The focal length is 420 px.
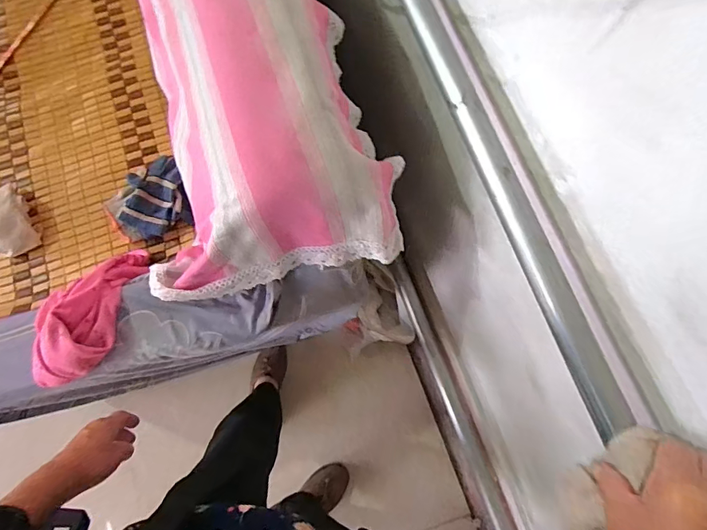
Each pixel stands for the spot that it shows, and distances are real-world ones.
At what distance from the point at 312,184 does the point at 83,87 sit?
2.531 feet

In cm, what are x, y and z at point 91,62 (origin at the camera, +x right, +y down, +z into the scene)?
(-62.5, -48.2, 89.6)

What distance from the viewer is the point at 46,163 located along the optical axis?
0.829 metres

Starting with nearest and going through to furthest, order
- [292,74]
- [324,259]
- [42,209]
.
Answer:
[292,74]
[324,259]
[42,209]

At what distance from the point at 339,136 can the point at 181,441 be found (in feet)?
3.122

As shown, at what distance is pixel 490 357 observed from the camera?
0.802 metres

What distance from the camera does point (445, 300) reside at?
902 millimetres

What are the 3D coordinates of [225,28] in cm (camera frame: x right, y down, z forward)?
(-15.8, -29.0, 47.8)

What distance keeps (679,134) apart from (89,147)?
3.200ft

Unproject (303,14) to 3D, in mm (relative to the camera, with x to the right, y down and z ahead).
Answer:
(-62, -310, 492)

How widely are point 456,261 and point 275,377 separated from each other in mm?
643

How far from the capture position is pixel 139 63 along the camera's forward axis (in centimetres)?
90.0

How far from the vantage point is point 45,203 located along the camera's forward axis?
2.635 ft

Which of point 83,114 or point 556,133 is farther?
point 83,114

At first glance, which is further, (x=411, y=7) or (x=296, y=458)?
(x=296, y=458)

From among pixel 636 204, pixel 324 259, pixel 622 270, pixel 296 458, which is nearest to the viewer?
pixel 636 204

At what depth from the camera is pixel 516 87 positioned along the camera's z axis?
0.451m

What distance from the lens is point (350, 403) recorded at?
47.09 inches

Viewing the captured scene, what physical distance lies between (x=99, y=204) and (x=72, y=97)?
11.61 inches

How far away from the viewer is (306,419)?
1185 millimetres

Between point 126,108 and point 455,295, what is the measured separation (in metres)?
0.803

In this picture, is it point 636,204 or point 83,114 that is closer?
point 636,204

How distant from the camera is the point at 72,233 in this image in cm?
81.3
